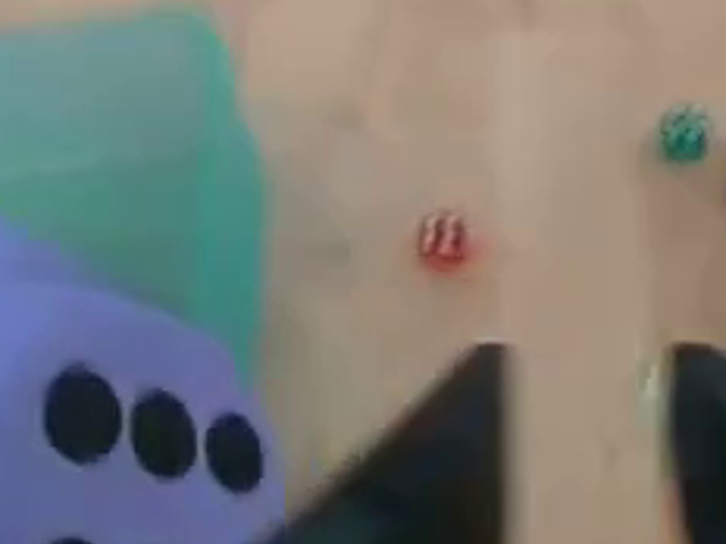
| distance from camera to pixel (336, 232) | 33 centimeters |
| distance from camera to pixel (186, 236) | 34 centimeters |
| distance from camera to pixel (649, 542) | 27 centimeters |
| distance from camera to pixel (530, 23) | 35 centimeters |
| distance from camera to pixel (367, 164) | 34 centimeters |
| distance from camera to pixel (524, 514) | 28 centimeters |
